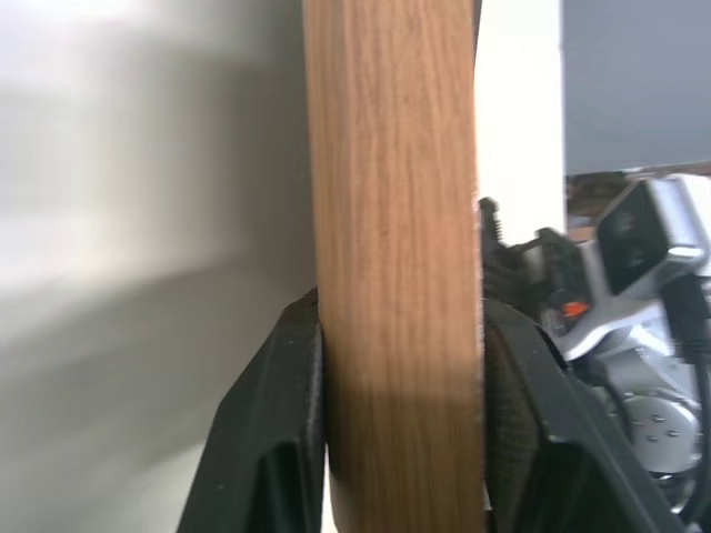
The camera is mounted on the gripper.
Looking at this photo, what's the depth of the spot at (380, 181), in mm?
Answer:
66 millimeters
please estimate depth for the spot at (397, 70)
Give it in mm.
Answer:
67 millimeters
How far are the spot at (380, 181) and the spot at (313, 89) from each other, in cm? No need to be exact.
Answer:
2 centimeters
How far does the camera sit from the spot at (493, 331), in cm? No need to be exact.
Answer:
7 centimeters
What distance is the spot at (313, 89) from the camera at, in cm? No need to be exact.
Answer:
7 centimeters
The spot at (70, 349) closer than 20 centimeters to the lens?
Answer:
yes
